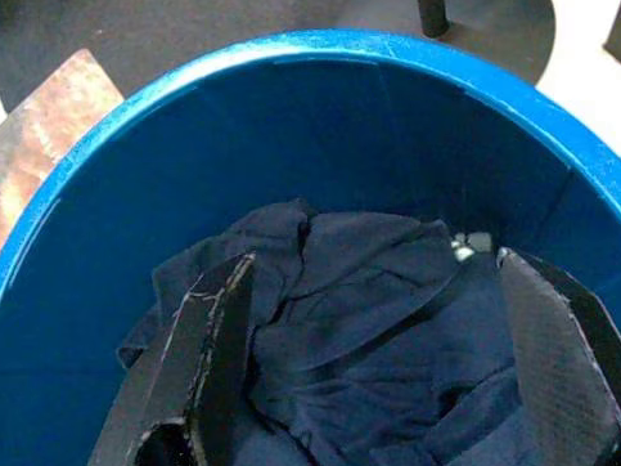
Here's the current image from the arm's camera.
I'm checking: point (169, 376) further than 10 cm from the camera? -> No
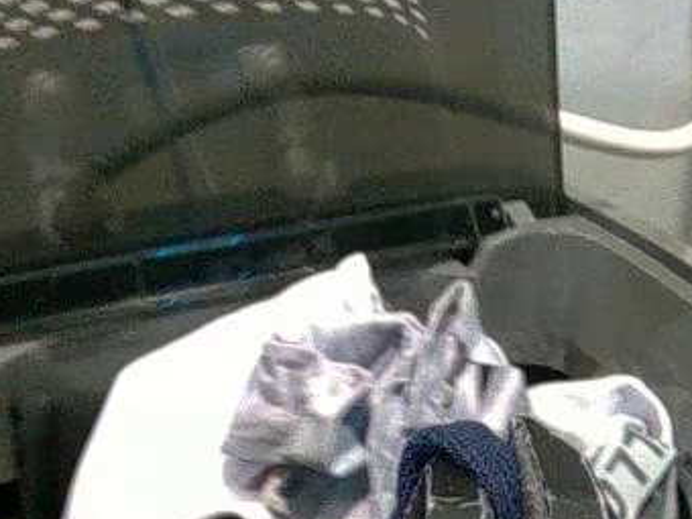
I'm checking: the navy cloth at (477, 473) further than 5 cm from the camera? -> Yes
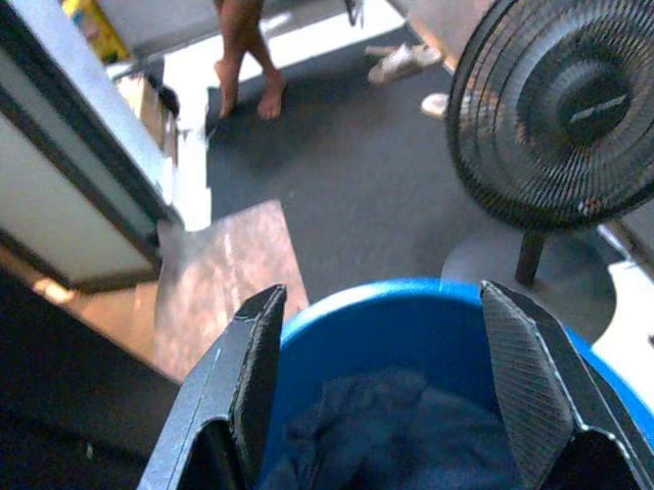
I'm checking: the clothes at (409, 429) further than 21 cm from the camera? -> Yes
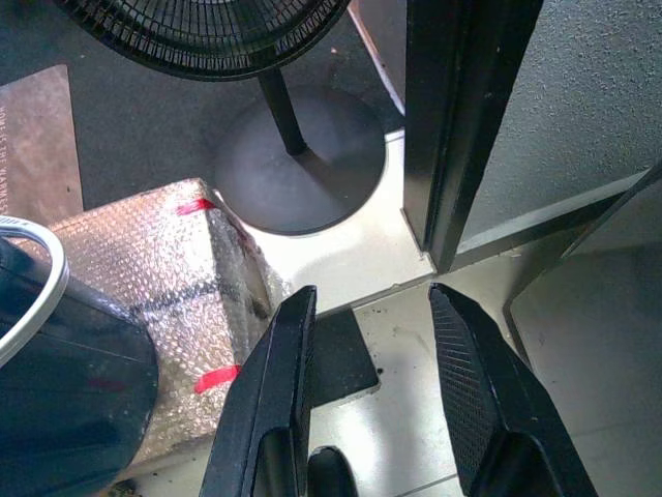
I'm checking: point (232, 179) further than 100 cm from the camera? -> No
